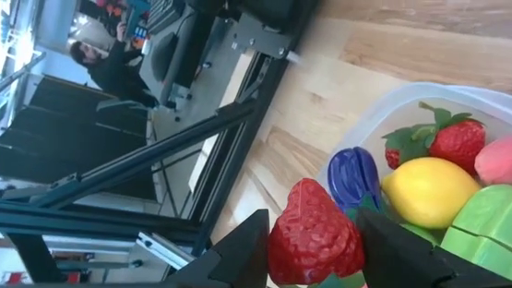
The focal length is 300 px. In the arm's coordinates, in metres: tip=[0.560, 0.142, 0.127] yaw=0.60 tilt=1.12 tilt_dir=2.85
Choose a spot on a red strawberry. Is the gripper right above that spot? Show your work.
Red strawberry: at (315, 246)
Where the gripper would land: (313, 219)
Offset right in the picture ≈ 0.010 m
Offset up in the picture ≈ -0.012 m
Picture right, in the arm's axes = (cos(yaw), sin(yaw)) = (cos(0.60), sin(0.60)) = (0.825, 0.565)
Picture up, in the arm's axes = (-sin(yaw), cos(yaw)) = (-0.565, 0.825)
Move = offset right × picture right + offset up × picture up = 0.010 × (0.825, 0.565) + (-0.012) × (-0.565, 0.825) = (0.015, -0.004) m
Goal = tip + move = (0.560, 0.142) + (0.015, -0.004) = (0.575, 0.138) m
Distance to move = √(0.015² + (-0.004)²) = 0.016 m
Lined up (within 0.02 m)? 0.016 < 0.02, so yes
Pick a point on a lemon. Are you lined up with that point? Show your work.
Lemon: at (429, 187)
Where the gripper would land: (313, 219)
Offset right in the picture ≈ 0.003 m
Offset up in the picture ≈ 0.031 m
Picture right, in the arm's axes = (cos(yaw), sin(yaw)) = (cos(0.60), sin(0.60)) = (0.825, 0.565)
Picture up, in the arm's axes = (-sin(yaw), cos(yaw)) = (-0.565, 0.825)
Move = offset right × picture right + offset up × picture up = 0.003 × (0.825, 0.565) + 0.031 × (-0.565, 0.825) = (-0.015, 0.027) m
Goal = tip + move = (0.560, 0.142) + (-0.015, 0.027) = (0.545, 0.169) m
Distance to move = √((-0.015)² + 0.027²) = 0.031 m
Lined up (within 0.02 m)? 0.031 ≥ 0.02, so no
